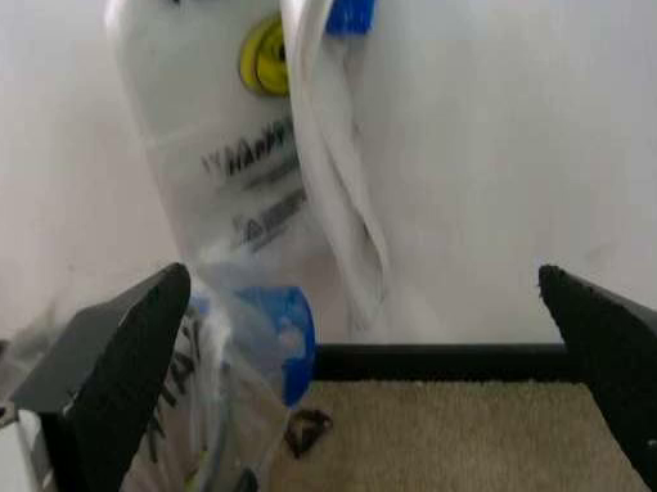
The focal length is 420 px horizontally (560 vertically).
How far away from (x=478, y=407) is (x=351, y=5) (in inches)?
16.54

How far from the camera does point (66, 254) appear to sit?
2.034 feet

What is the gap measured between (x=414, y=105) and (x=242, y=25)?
0.186 m

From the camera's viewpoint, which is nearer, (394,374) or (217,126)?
(217,126)

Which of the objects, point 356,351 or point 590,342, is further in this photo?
point 356,351

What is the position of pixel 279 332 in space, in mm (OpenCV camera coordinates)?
(-48, 63, 404)

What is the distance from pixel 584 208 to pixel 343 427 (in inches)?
14.26

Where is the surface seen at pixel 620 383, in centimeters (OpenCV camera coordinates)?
(6.3, 2.2, 9.0)

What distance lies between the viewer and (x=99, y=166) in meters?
0.545

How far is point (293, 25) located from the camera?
296 millimetres

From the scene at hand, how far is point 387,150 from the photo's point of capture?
18.61 inches

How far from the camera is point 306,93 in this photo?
318 mm

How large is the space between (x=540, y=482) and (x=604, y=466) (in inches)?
2.94

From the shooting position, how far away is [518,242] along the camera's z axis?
1.609 feet

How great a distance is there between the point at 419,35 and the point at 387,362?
1.086ft

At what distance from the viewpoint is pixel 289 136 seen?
467 mm

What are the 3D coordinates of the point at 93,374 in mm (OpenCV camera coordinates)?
(-43, 17, 73)

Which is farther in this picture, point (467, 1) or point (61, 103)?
point (61, 103)

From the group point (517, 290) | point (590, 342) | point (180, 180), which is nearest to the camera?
point (590, 342)

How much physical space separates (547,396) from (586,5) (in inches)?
14.04

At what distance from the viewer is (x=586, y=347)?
100 millimetres

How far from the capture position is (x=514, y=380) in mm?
568

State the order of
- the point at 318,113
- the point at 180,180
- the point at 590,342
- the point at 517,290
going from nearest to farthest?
the point at 590,342, the point at 318,113, the point at 180,180, the point at 517,290
